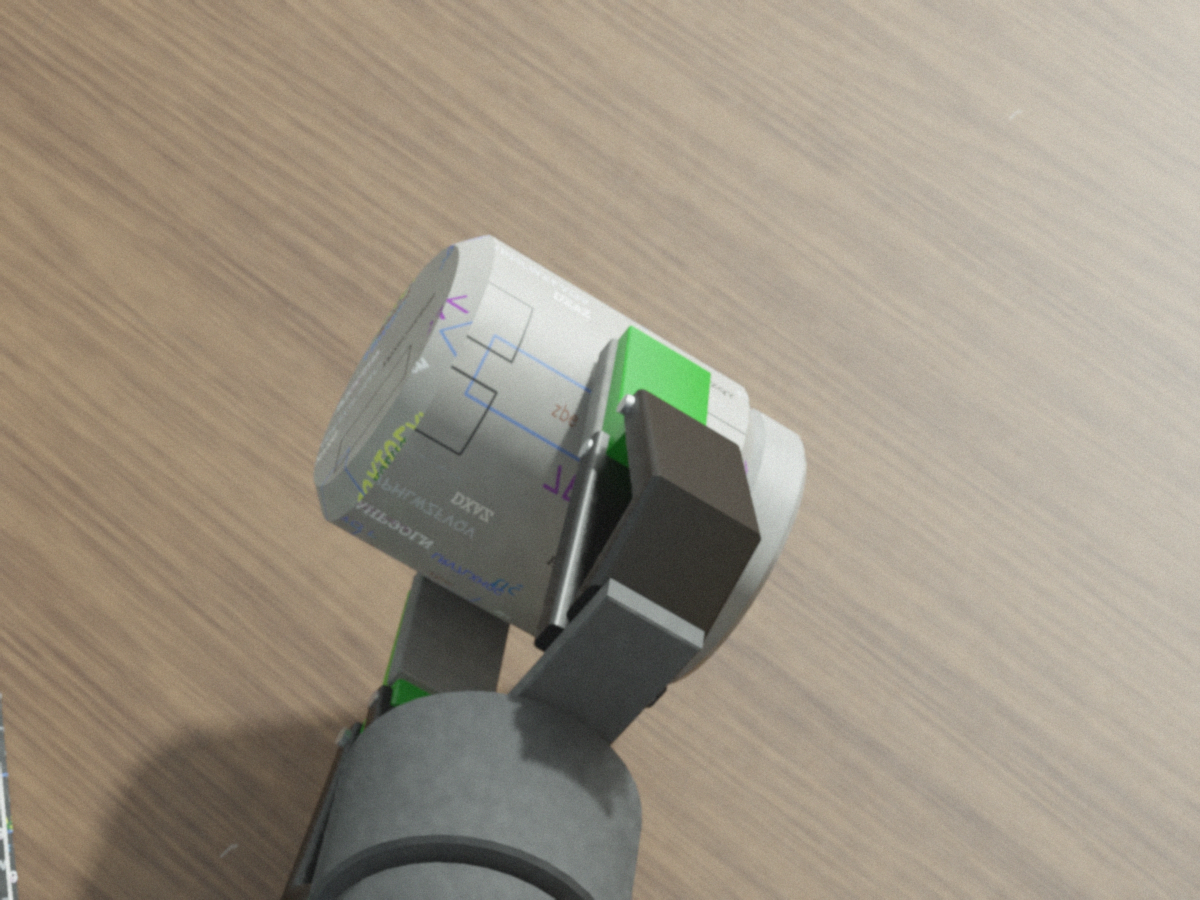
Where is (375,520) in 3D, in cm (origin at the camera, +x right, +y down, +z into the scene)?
(-5.1, 1.6, 67.5)

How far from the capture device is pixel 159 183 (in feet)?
2.79

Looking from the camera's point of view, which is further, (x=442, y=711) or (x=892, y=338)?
(x=892, y=338)

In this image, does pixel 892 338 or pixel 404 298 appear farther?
pixel 892 338

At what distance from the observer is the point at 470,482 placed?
2.178 ft

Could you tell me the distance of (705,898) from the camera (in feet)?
2.38

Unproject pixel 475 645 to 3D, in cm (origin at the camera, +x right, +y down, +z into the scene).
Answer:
(-3.0, 4.7, 70.6)

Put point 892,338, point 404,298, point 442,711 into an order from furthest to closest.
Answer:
point 892,338 → point 404,298 → point 442,711

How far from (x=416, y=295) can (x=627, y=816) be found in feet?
0.53

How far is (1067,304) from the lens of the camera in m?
0.83

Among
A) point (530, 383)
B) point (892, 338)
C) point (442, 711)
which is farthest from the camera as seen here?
point (892, 338)

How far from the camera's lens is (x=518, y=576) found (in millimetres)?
678

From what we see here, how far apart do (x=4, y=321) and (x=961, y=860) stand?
0.990 feet

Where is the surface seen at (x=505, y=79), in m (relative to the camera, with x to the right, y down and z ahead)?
(-0.028, -0.109, 0.878)

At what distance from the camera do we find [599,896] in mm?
571

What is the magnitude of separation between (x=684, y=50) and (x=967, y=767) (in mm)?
251

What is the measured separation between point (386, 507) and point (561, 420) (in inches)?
1.75

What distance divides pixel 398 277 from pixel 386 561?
0.311 feet

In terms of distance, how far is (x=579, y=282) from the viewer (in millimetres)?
835

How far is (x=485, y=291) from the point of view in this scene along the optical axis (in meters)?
0.67

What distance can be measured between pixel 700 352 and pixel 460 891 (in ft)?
0.96

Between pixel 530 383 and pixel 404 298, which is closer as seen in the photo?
pixel 530 383

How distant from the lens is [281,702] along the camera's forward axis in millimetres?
755
